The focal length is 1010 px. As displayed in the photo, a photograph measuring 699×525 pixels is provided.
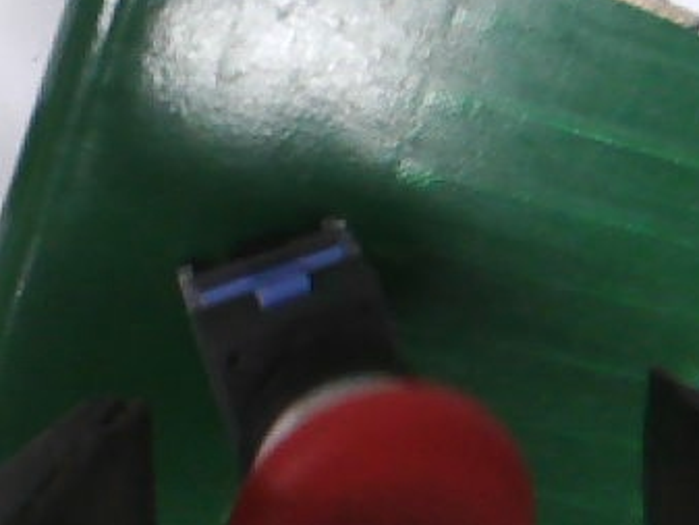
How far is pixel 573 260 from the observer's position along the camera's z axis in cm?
19.9

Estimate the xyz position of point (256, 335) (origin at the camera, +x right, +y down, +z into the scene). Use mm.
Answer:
(-15, 12, 167)

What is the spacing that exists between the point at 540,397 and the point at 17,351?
0.329 ft

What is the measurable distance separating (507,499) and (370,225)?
6.9 centimetres

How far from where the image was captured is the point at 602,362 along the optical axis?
0.207 meters

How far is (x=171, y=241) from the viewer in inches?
7.17

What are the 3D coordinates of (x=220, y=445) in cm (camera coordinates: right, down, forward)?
(-2.4, 3.4, 19.5)

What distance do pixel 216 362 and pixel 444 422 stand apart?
5.1cm

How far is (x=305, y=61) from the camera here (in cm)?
17.8

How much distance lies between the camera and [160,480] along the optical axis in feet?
0.636

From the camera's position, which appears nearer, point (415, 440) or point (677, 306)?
point (415, 440)

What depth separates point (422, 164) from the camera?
18.7 cm

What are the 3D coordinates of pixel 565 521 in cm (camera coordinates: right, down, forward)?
(4.6, 5.5, 21.5)

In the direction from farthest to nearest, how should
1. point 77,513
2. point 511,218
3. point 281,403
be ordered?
1. point 511,218
2. point 281,403
3. point 77,513

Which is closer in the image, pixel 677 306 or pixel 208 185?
pixel 208 185

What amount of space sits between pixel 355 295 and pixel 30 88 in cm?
10.6

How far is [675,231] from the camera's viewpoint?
0.662ft

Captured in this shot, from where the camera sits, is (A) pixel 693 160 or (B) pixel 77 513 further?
(A) pixel 693 160

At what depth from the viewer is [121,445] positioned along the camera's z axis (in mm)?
110

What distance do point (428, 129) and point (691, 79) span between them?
5.3 cm

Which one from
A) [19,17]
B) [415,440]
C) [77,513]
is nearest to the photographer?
[77,513]

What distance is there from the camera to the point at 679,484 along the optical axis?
114 mm

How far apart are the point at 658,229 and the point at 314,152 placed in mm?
72
